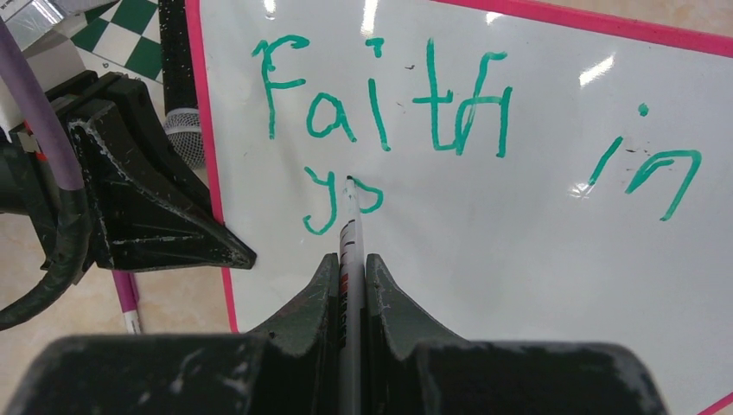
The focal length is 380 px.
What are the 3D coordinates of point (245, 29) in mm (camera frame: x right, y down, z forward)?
(-49, -73, 151)

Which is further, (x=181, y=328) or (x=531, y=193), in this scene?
(x=181, y=328)

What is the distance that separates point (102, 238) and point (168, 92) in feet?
0.59

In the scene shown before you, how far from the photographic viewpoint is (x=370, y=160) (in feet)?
0.59

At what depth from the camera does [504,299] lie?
8.89 inches

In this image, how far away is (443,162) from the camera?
0.17 m

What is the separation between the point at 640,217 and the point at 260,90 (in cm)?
18.6

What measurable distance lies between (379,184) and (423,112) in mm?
44

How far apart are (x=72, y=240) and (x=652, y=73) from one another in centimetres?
21.7

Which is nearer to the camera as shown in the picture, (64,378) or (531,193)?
(64,378)

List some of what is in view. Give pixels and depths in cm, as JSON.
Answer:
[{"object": "marker", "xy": [352, 226], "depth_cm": 15.9}, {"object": "whiteboard", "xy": [519, 277], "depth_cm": 21.3}]

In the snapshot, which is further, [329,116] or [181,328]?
[181,328]

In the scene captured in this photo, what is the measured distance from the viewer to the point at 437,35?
0.467 feet

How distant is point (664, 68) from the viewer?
0.448 feet

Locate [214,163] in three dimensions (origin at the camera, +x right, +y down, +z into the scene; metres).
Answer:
(-0.080, -0.024, 0.196)

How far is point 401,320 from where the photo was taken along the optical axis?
8.0 cm

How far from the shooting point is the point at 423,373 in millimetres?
31

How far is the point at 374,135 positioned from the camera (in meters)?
0.17
